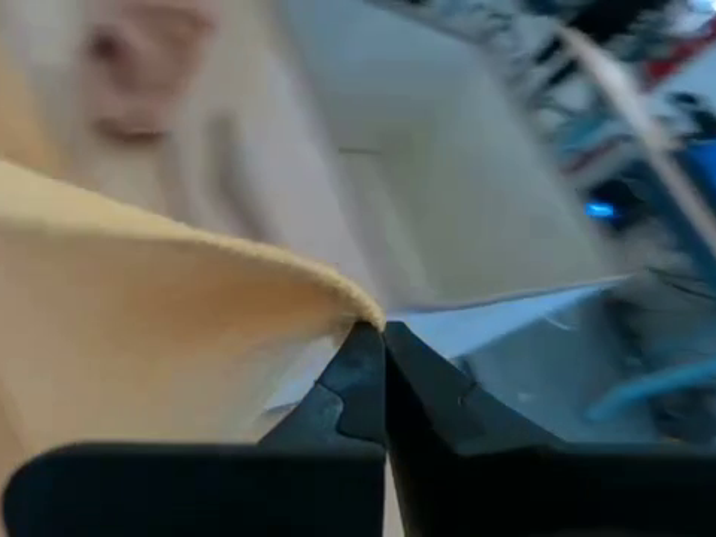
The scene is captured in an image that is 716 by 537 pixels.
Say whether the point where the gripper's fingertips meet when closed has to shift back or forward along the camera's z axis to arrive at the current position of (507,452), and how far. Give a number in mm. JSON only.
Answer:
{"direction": "back", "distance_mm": 59}

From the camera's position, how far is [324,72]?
1.515 feet

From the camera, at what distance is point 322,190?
0.942ft

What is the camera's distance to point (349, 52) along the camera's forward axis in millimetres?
450

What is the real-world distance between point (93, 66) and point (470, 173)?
0.394 meters

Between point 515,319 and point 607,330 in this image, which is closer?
point 515,319

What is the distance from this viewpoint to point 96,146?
1.381 ft

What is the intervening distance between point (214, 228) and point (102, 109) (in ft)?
0.553

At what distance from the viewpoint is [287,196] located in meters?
0.315

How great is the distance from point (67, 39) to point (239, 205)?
28.3 centimetres

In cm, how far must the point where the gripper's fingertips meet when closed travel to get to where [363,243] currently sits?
15.8

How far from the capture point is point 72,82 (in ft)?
1.440

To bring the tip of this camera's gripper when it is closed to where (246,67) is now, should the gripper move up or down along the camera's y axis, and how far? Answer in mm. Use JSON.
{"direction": "up", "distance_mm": 161}

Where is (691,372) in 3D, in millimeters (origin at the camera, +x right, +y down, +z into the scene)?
(1479, 461, 2191)

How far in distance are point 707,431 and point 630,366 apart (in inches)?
18.41

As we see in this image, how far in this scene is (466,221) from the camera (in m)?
0.540

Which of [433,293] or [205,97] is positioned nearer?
[205,97]

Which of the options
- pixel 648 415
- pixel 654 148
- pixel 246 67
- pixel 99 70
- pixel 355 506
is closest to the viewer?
pixel 355 506

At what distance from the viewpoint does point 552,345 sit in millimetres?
2347

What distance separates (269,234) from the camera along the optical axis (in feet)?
1.098

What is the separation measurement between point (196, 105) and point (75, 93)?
134mm

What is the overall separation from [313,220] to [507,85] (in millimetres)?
312

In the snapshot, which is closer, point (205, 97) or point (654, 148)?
point (205, 97)

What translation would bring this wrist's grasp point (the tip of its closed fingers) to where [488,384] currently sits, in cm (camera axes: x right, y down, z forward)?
(50.0, 43.2, 179.3)

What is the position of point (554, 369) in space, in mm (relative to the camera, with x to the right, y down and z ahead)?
(896, 462, 2246)

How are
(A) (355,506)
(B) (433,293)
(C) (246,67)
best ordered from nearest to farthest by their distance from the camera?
(A) (355,506) < (C) (246,67) < (B) (433,293)

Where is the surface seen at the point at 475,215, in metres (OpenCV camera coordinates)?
(0.127, -0.057, 0.532)
